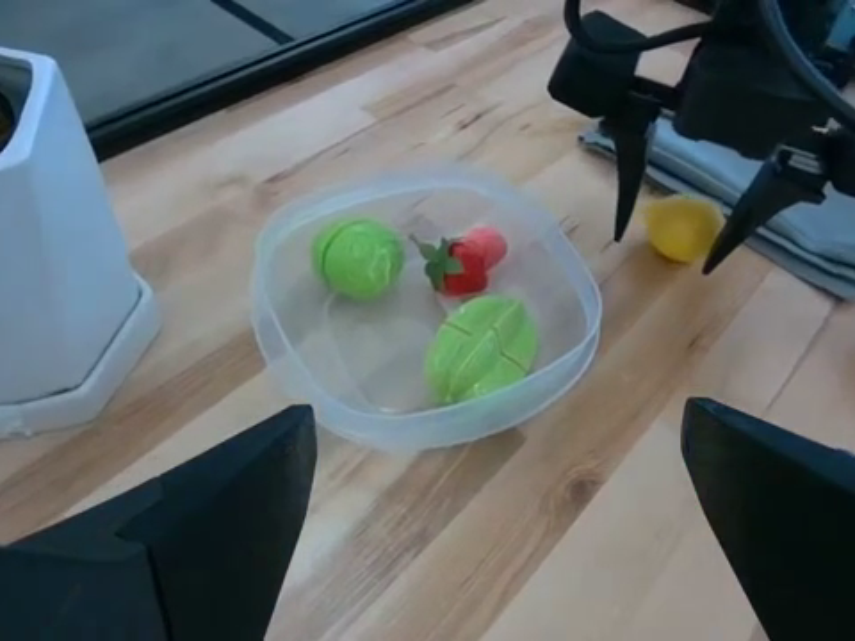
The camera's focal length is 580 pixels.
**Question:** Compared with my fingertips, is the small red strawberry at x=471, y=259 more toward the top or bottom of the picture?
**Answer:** Top.

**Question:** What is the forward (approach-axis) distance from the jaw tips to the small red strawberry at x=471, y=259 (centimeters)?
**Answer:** 24.0 cm.

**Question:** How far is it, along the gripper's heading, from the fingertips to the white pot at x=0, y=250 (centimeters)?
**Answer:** 11.7 cm.

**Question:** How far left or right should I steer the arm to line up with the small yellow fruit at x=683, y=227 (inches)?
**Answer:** Right by 5.7 in.

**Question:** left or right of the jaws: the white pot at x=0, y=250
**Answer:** Left.

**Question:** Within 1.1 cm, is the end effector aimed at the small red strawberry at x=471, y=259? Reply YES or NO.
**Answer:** NO.

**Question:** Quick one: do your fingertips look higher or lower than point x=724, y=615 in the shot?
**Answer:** Higher.

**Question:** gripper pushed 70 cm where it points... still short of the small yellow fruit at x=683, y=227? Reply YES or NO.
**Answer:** NO.

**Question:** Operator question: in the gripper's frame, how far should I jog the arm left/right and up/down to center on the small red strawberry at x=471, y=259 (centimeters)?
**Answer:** Right by 0.5 cm, down by 2.4 cm.

